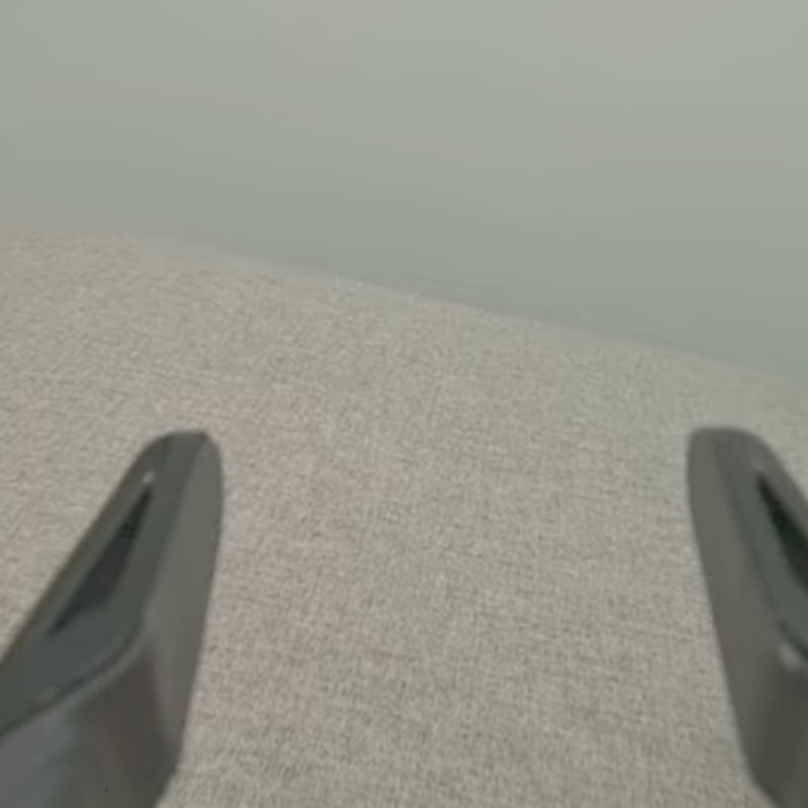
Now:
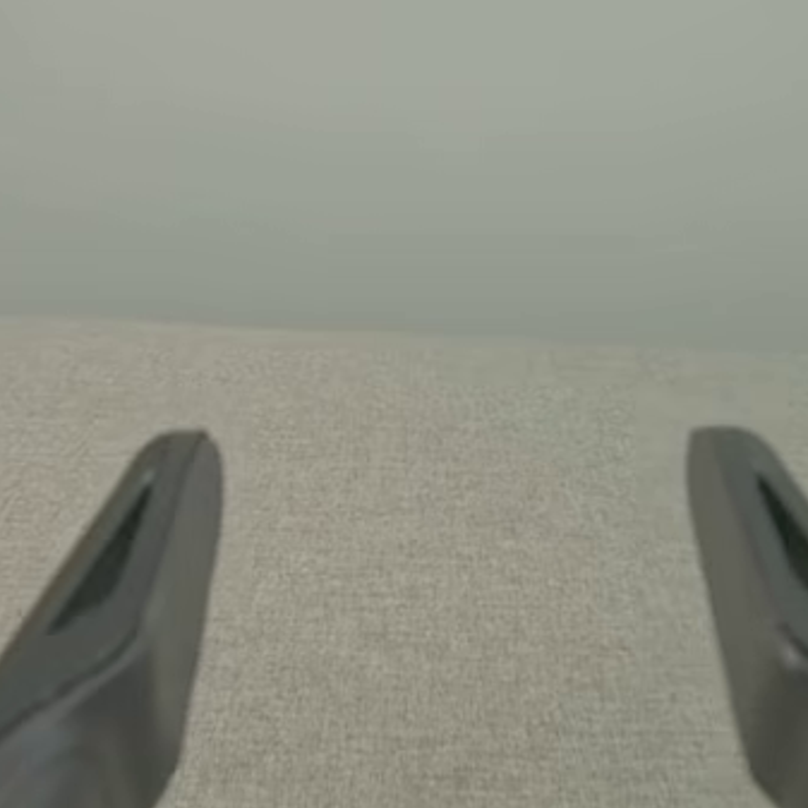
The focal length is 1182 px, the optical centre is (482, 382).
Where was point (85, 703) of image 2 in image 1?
on the gripper
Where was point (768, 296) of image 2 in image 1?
out of view
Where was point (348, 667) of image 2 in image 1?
[552, 744]
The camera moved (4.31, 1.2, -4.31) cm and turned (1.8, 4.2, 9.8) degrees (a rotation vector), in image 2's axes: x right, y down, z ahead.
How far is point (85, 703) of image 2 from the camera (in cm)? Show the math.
In image 1: it moves with the camera, so can't triangulate
Depth by eye ≈ 7.4 cm
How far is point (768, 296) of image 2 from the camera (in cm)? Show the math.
In image 1: out of view, so can't triangulate
Depth by eye ≈ 79.0 cm
